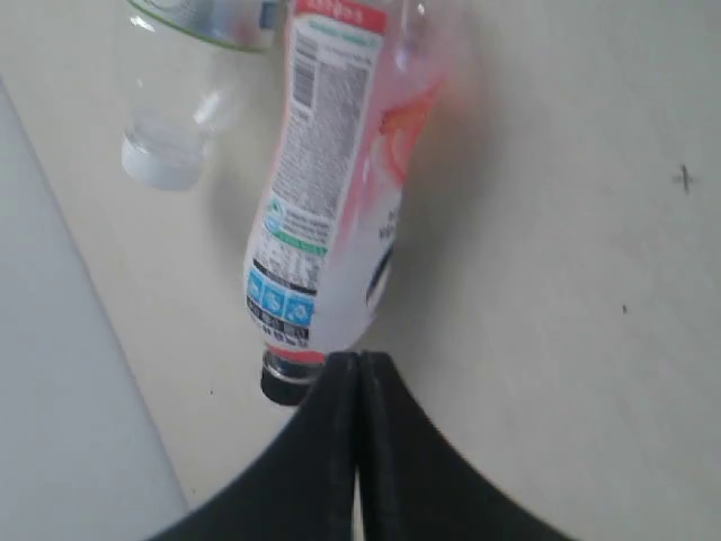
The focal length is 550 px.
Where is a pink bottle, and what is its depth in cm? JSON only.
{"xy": [327, 213], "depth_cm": 22.1}
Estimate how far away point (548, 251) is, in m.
0.241
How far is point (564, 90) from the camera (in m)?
0.222
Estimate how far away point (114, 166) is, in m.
0.375
